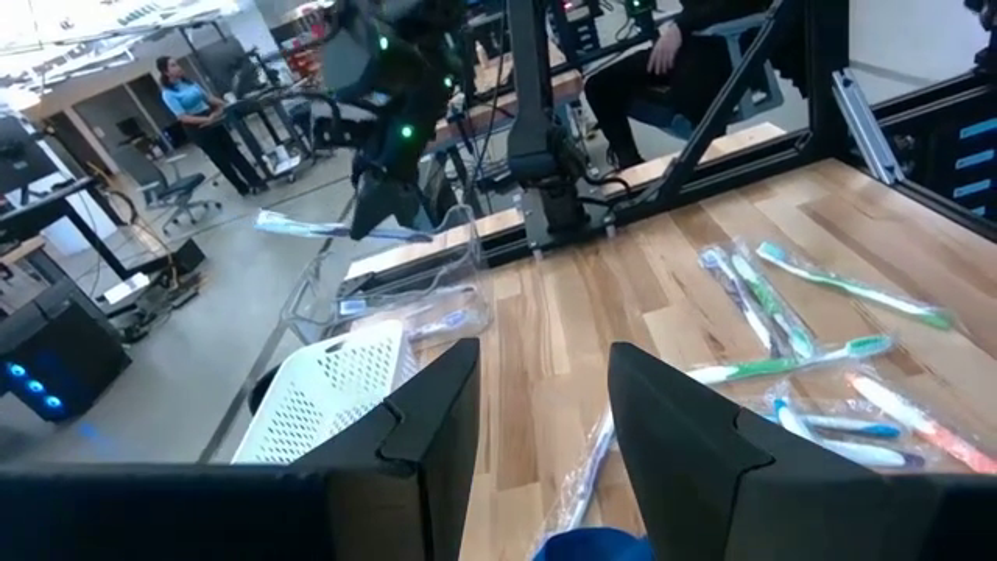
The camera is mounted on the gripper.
Q1. Which way is the toothbrush seen at (801, 342) from the gripper, left or right?
A: right
B: left
A1. A

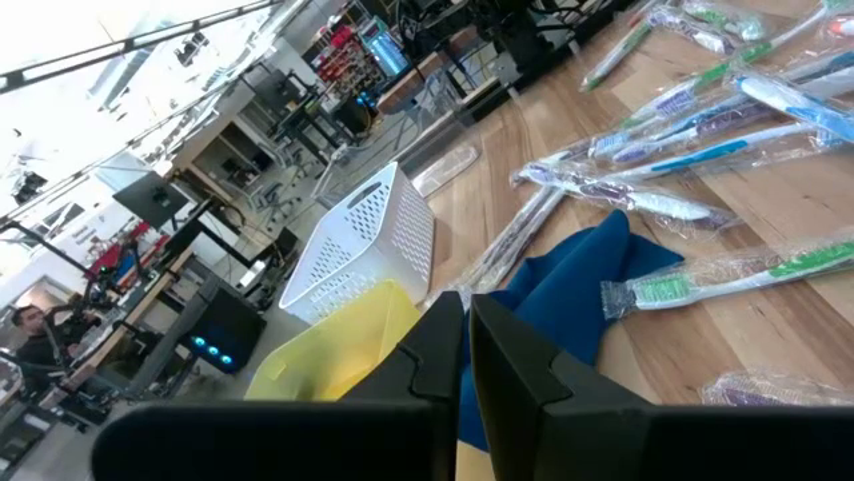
Q2. Which way is the white basket seen at (368, 247) from the gripper, left or right?
A: right
B: left
A2. B

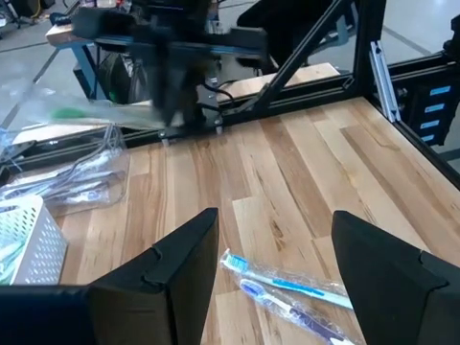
Q3. Which way is the toothbrush seen at (233, 262) from the gripper, left or right?
A: right
B: left
A3. B

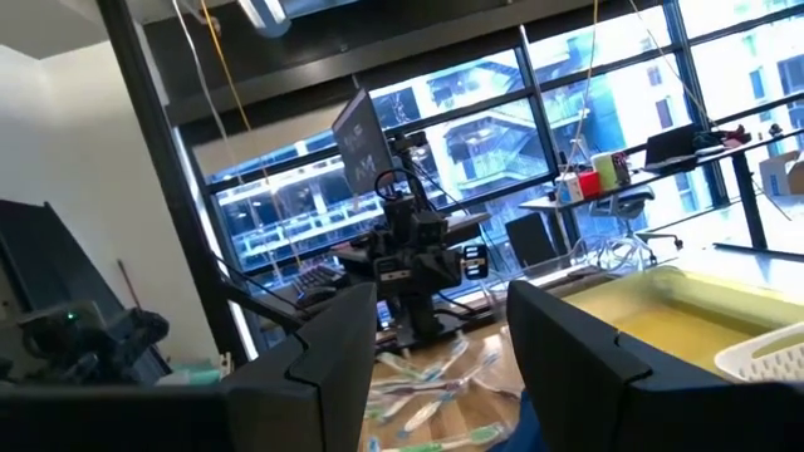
Q4. Which way is the white basket seen at (776, 365) from the gripper, left or right?
A: left
B: right
A4. B

